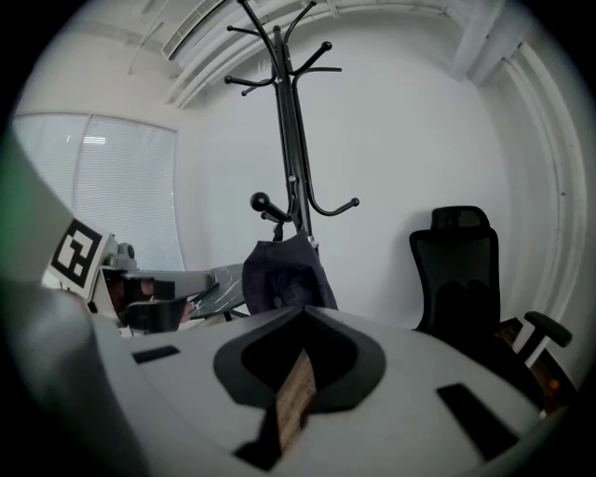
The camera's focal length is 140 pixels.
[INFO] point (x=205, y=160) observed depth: 1244 mm
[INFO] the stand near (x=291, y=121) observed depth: 236 mm
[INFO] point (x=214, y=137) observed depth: 1178 mm
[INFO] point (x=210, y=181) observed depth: 1235 mm
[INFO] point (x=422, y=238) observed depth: 597 mm
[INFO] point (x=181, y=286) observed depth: 119 mm
